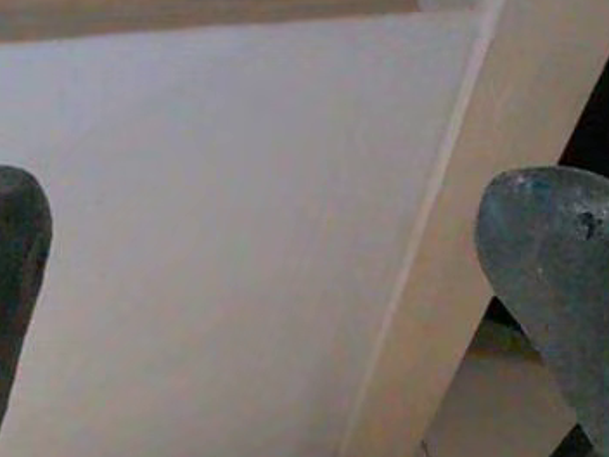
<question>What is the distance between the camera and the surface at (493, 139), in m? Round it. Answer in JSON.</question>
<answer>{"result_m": 0.50}</answer>
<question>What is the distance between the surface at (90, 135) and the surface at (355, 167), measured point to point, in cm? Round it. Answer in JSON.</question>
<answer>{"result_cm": 18}</answer>
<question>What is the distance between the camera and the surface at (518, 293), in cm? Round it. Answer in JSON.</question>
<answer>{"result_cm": 10}</answer>
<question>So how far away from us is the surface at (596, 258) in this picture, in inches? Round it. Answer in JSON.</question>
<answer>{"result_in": 3}</answer>
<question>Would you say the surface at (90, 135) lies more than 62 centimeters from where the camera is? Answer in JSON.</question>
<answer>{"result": false}</answer>
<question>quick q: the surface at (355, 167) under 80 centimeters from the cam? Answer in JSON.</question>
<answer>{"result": true}</answer>
